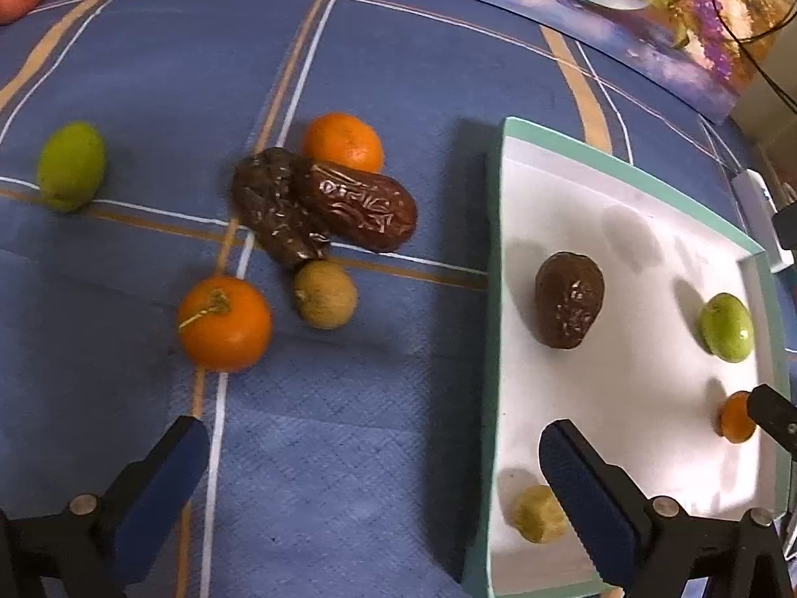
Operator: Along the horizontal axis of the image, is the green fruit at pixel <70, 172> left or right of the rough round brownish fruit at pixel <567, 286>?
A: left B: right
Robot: A
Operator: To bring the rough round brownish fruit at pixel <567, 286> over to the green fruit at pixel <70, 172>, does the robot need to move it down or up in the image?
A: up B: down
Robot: A
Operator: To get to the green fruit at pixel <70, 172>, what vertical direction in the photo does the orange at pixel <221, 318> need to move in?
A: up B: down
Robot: A
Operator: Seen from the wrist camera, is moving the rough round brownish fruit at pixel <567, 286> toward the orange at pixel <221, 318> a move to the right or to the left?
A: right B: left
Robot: B
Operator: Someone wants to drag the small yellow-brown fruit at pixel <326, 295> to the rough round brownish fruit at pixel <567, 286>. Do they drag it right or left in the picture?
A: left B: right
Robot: B
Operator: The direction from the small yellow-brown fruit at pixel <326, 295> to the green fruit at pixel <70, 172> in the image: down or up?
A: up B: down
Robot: A
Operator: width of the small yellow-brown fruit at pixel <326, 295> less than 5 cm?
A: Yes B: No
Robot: A
